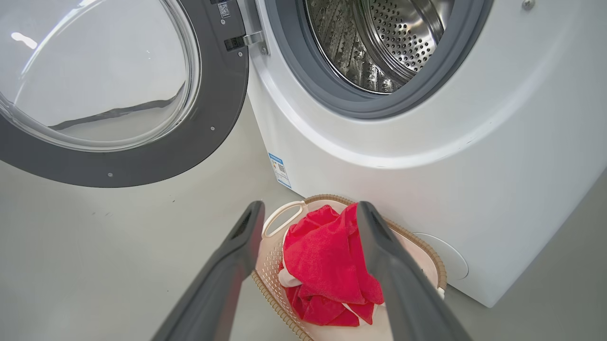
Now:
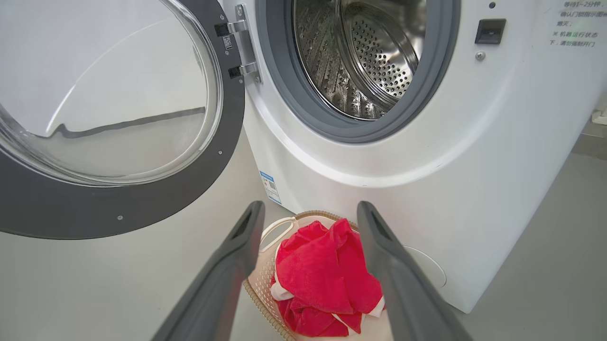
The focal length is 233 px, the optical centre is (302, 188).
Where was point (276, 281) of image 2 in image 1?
[284, 267]
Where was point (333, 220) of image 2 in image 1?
[344, 205]
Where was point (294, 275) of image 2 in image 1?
[302, 262]
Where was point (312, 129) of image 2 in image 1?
[324, 105]
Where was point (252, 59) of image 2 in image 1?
[258, 28]
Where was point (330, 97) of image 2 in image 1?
[344, 72]
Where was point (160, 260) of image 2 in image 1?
[169, 242]
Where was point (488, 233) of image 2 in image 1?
[523, 221]
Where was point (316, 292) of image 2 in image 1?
[325, 281]
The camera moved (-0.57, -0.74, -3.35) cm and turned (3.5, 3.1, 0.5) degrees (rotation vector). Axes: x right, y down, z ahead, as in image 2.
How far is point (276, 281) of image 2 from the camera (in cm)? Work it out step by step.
Same point in image 1: (284, 267)
Lens distortion: small
With the camera's turn undone = (284, 267) rotated by (-3.5, -3.1, -0.5) degrees = (271, 284)
Disparity in x = 271 - 276 = -5 px, too small to triangulate
Estimated depth: about 51.2 cm
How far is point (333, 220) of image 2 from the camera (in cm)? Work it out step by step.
Same point in image 1: (344, 205)
Lens distortion: small
With the camera's turn undone = (344, 205) rotated by (-3.5, -3.1, -0.5) degrees = (332, 219)
Disparity in x = 332 - 333 = -1 px, too small to triangulate
Estimated depth: about 53.1 cm
